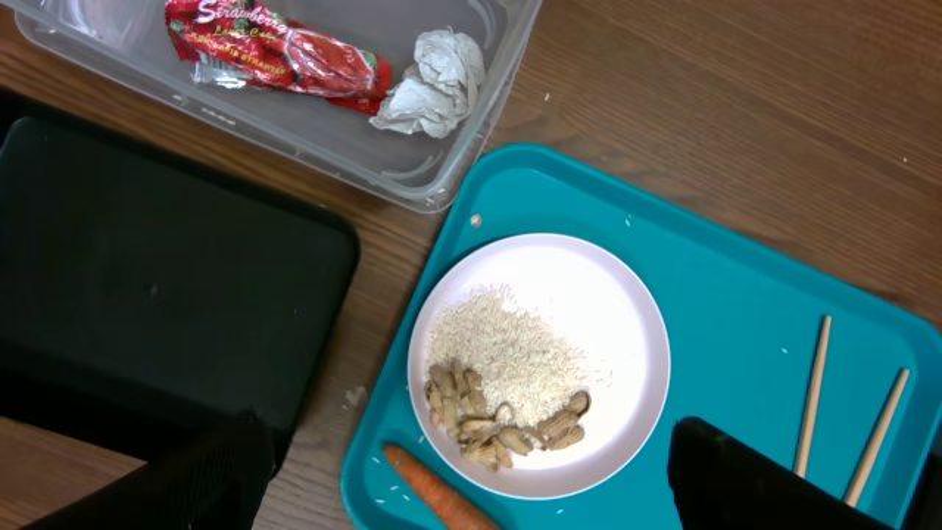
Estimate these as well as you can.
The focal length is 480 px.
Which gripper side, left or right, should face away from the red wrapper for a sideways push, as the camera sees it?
right

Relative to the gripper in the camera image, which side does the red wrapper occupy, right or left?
left

